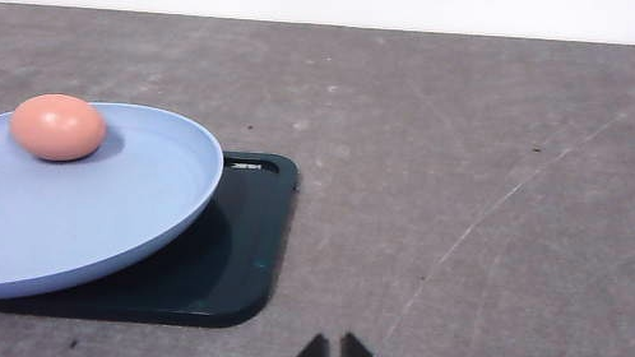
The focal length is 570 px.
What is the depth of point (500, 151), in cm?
45.0
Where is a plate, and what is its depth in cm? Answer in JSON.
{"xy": [10, 223], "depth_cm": 33.2}
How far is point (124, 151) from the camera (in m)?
0.402
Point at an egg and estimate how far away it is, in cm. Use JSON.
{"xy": [56, 125], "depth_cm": 36.6}
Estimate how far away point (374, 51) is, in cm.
63.6
